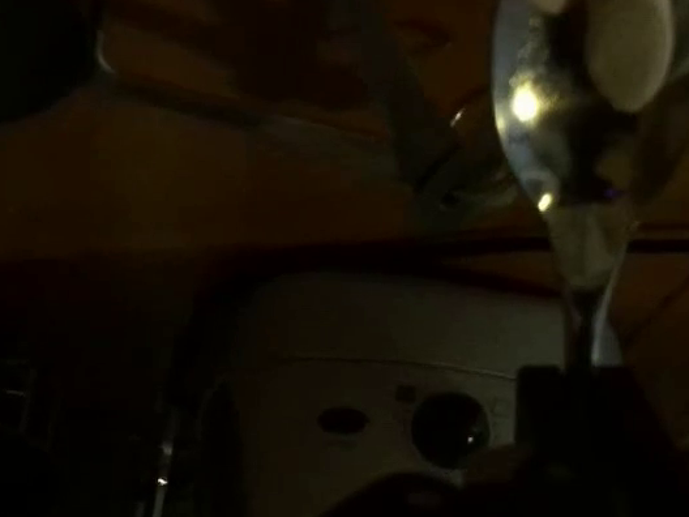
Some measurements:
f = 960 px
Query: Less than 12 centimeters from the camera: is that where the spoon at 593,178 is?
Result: no
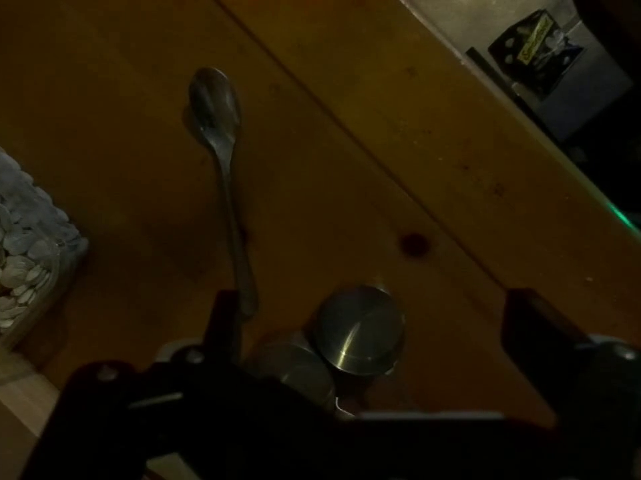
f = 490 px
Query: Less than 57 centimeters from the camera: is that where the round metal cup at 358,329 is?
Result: yes
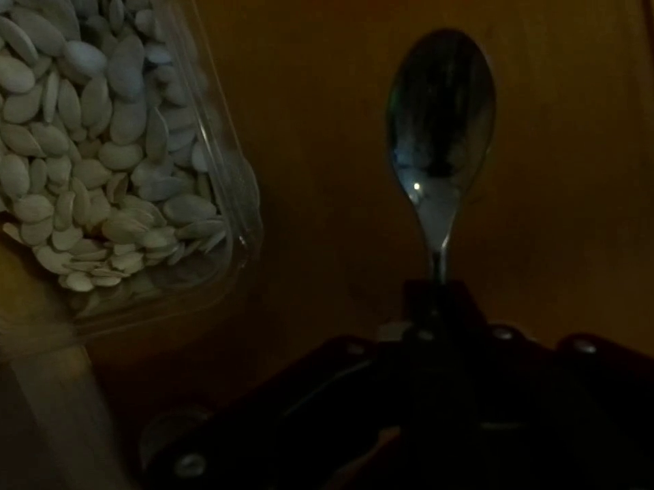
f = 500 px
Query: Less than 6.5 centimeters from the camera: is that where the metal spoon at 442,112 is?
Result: no
